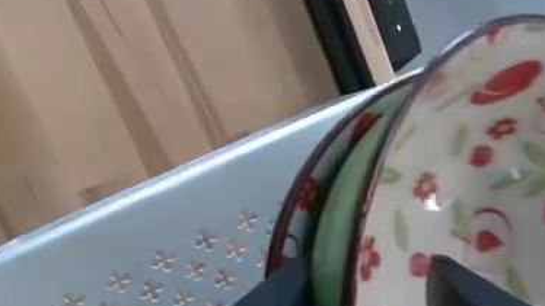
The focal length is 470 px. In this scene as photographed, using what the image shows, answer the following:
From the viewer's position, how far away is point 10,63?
304 mm

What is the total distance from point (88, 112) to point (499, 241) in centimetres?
25.6

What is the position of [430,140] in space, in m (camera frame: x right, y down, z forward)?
(0.044, -0.003, 0.126)

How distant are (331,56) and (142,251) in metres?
0.215

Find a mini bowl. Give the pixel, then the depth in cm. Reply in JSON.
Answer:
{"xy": [509, 209], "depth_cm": 14.3}

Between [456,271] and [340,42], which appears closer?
[456,271]

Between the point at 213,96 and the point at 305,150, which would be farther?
the point at 213,96

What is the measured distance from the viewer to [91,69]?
31.1 cm

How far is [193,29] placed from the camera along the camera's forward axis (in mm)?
321

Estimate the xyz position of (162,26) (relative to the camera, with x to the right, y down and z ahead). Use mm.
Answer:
(-68, -79, 318)

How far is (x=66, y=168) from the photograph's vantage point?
1.011ft

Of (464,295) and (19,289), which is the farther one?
(19,289)

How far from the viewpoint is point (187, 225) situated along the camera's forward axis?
0.168m

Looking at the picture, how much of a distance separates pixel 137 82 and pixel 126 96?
12mm

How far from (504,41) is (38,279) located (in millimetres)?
157

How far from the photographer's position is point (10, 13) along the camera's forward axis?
0.304 meters

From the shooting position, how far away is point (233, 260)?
0.170 metres

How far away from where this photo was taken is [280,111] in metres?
0.330
